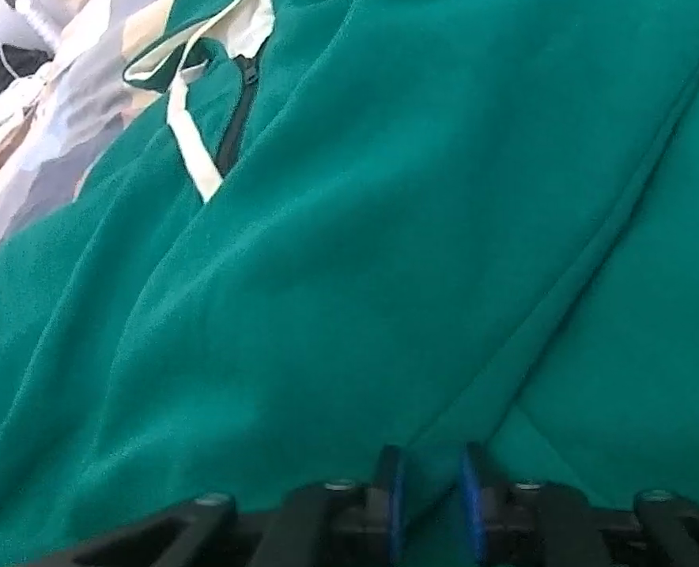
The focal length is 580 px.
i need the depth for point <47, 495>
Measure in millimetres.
280 mm.
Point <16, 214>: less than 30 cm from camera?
Nope.
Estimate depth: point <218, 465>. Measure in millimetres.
172 mm.
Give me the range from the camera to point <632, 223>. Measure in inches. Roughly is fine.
7 in.
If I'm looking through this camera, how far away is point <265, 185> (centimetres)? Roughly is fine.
22 cm.
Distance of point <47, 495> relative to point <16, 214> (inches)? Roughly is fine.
21 in.
